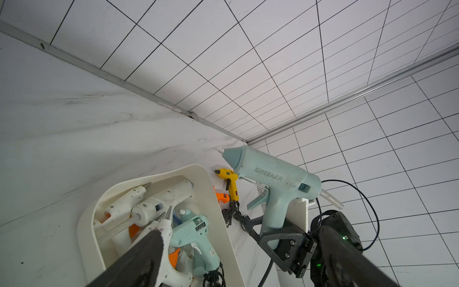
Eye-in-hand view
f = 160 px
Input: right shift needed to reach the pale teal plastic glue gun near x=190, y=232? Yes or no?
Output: No.
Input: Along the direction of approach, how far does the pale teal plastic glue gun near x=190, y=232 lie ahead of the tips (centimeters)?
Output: Approx. 15.7 cm.
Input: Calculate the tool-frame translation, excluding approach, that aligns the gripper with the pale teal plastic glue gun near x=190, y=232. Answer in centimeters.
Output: 9.4 cm to the left, 21.6 cm down.
